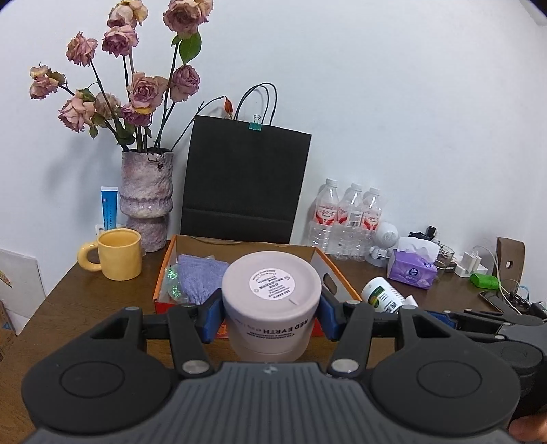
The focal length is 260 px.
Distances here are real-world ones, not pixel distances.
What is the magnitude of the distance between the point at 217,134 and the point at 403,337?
51.1cm

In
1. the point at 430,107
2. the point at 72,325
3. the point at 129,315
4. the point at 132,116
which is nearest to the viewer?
the point at 129,315

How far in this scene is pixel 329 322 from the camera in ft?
0.363

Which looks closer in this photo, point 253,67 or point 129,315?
point 129,315

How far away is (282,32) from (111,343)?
723mm

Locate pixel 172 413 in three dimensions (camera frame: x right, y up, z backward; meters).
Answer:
(-0.021, -0.039, -0.040)

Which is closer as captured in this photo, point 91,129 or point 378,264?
point 91,129

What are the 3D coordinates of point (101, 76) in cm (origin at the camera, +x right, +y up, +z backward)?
(-46.0, 41.5, -48.0)

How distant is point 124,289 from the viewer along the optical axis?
16.73 inches

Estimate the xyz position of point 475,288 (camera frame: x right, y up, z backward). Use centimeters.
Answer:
(72.5, -20.9, -67.6)

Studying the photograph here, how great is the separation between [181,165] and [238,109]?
201mm

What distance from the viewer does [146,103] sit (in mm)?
374

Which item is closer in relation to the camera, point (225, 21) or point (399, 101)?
point (225, 21)

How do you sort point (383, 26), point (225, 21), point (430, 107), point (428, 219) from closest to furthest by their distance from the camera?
point (225, 21) → point (383, 26) → point (430, 107) → point (428, 219)

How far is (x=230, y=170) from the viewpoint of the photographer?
0.527 meters

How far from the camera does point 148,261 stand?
1.773 ft

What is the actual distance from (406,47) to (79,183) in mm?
1074

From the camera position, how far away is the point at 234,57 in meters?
0.534

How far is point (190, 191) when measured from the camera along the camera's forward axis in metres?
0.526

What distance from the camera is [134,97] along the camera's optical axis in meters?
0.354

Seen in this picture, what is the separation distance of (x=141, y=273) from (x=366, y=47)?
830mm

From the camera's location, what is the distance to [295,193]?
0.565 m

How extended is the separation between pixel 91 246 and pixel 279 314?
1.542 ft
